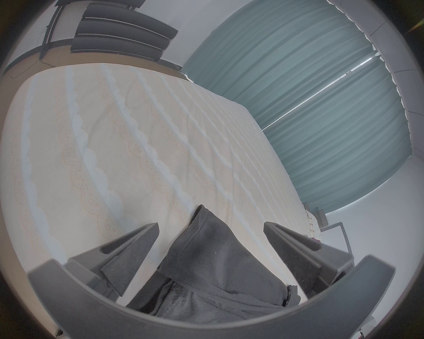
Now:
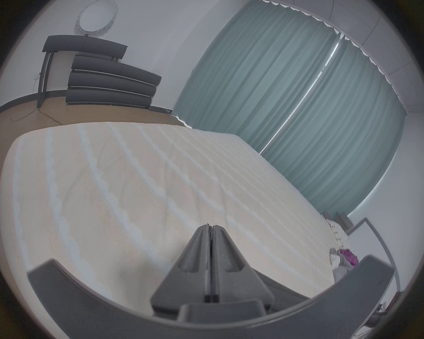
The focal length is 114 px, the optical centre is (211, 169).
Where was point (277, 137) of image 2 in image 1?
[283, 120]
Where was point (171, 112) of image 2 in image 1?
[180, 69]
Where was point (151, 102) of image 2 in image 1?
[161, 55]
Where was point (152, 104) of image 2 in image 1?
[162, 57]
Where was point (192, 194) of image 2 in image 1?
[208, 147]
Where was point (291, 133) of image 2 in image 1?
[298, 120]
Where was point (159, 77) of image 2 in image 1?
[176, 31]
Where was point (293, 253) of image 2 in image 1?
[277, 221]
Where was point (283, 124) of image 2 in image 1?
[293, 110]
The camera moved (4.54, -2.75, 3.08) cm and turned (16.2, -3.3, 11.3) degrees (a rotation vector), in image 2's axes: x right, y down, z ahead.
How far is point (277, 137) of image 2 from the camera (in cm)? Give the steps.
Match in image 1: (283, 120)
Lens distortion: too large to triangulate
Estimated depth ≈ 126.7 cm
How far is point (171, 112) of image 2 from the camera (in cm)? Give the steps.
Match in image 1: (180, 69)
Lens distortion: too large to triangulate
Estimated depth ≈ 197.0 cm
